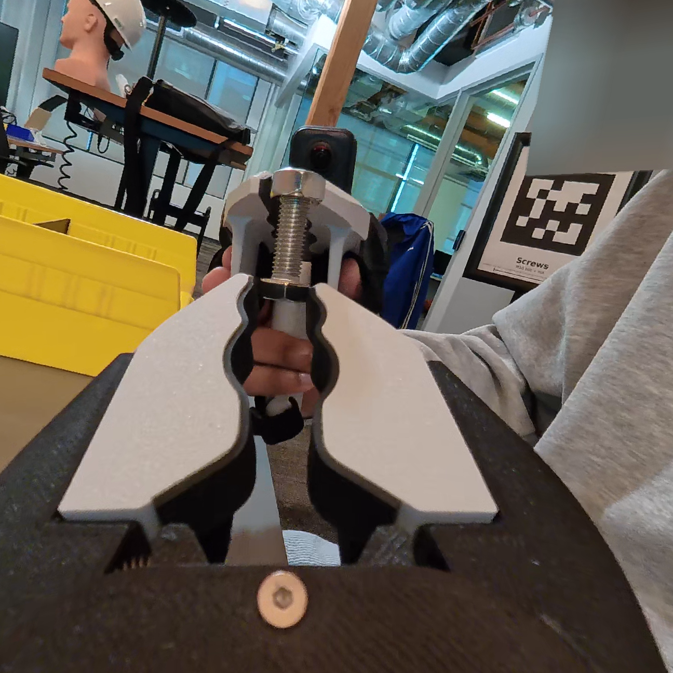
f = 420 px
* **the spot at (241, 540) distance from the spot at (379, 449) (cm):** 18
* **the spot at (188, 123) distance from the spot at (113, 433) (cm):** 165
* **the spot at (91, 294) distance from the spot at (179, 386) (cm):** 24
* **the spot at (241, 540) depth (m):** 0.22
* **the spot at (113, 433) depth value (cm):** 7
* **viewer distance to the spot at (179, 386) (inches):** 3
